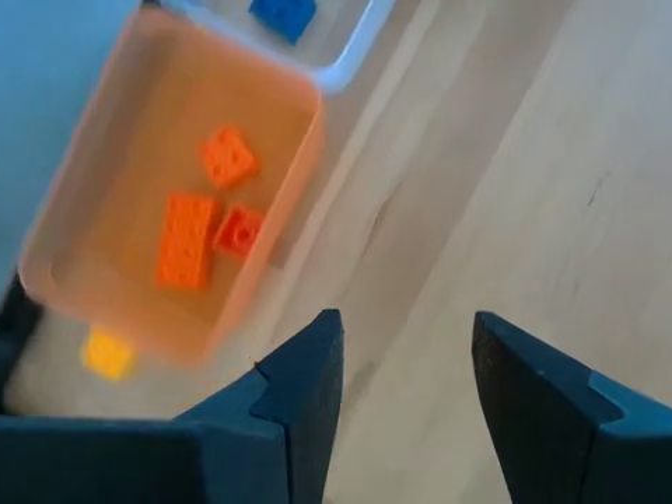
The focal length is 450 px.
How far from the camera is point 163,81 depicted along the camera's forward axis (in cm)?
33.0

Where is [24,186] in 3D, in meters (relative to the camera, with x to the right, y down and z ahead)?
(-0.235, -0.049, 0.357)

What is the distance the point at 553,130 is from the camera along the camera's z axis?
30.4cm

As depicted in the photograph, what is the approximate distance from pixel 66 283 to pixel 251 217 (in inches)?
4.89

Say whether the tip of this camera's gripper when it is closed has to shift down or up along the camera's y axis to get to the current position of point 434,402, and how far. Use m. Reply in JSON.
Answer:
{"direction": "down", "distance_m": 0.086}

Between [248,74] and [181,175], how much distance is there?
8.6 centimetres

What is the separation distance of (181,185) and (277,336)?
0.129 meters

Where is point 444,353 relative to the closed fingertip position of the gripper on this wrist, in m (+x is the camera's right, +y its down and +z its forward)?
(0.059, 0.051, 0.206)

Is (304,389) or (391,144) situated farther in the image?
(391,144)

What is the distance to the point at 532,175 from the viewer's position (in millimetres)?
306

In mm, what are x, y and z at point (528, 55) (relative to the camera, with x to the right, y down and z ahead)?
(134, -137, 306)

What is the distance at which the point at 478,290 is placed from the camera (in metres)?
0.311

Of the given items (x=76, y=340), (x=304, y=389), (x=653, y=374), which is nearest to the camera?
(x=304, y=389)

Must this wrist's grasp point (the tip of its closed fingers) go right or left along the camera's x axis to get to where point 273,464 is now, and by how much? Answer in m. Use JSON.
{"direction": "left", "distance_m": 0.025}

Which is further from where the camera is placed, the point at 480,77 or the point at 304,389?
the point at 480,77

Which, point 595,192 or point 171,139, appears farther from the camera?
point 171,139

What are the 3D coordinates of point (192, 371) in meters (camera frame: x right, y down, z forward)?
(-0.105, 0.088, 0.338)

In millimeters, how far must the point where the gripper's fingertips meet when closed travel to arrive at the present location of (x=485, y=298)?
221

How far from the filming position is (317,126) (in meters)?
0.290

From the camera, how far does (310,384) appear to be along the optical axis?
0.072m

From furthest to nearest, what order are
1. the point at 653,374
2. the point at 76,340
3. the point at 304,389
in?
the point at 76,340 > the point at 653,374 > the point at 304,389

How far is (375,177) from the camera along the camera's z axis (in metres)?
0.321

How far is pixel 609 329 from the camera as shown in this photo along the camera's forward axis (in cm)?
29.9

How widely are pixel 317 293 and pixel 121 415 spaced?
17.4cm

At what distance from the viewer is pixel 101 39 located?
1.142 feet

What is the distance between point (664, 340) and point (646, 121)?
152 mm

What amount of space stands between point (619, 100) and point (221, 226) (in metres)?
0.285
